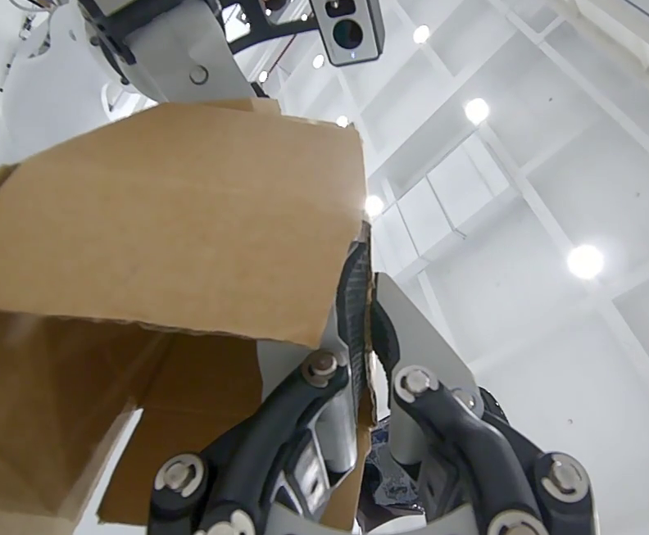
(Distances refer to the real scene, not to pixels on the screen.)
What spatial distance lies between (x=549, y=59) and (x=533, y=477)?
675.7cm

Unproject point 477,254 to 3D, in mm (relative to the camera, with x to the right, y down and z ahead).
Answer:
(2212, -194, 5494)

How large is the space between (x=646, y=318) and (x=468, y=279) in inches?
88.00

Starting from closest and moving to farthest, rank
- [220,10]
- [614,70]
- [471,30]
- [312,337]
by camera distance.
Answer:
[312,337] < [220,10] < [614,70] < [471,30]

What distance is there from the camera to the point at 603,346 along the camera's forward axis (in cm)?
418.5

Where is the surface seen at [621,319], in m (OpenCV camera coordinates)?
(3.447, 0.593, 4.115)

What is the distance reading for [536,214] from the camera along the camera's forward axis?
4.994m

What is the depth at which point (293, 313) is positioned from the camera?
75mm

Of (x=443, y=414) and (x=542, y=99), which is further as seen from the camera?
(x=542, y=99)

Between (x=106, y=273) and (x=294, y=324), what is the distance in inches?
1.70

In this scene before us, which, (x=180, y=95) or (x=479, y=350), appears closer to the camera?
(x=180, y=95)

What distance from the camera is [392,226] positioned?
671.9cm

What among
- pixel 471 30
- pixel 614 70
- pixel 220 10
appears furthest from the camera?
pixel 471 30

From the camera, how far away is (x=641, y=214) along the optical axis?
4229 millimetres

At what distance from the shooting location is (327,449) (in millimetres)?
94

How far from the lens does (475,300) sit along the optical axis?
536.6 cm

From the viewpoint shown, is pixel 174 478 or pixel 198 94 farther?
pixel 198 94

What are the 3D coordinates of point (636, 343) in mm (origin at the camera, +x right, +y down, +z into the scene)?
(3531, 858, 3971)

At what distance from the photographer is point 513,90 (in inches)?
218.36

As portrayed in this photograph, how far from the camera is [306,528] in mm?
62

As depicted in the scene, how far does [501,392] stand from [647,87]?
4235 millimetres

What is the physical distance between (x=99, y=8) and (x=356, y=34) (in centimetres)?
13.9
